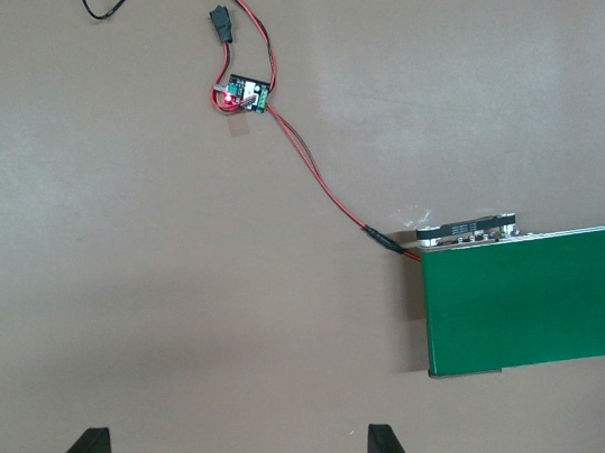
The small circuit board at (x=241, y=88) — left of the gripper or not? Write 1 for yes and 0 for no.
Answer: 1
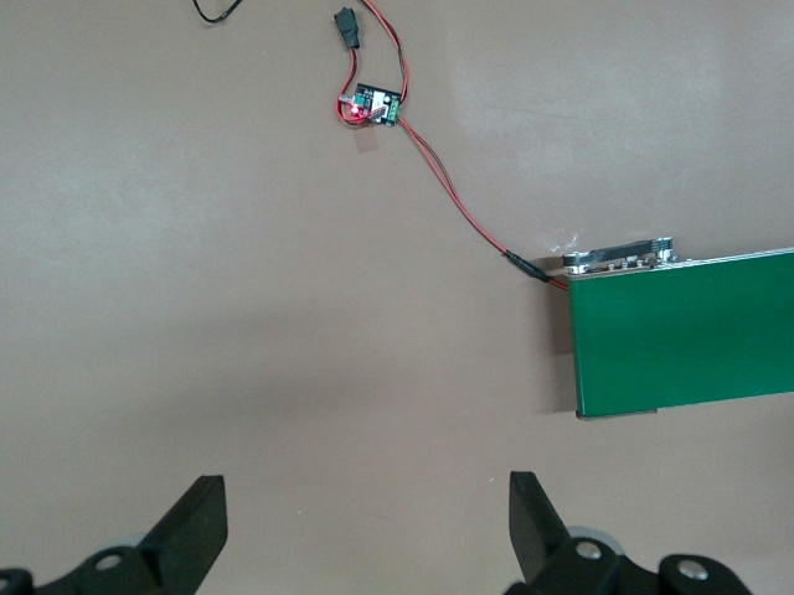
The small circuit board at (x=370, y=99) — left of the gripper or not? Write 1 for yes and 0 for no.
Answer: 1
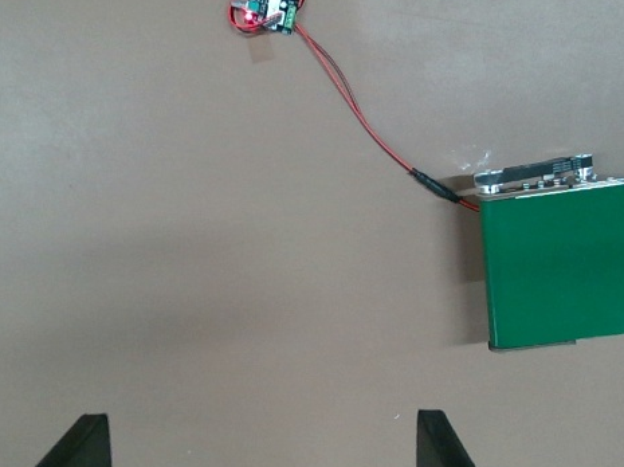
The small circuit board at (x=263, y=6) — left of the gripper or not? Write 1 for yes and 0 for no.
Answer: 1
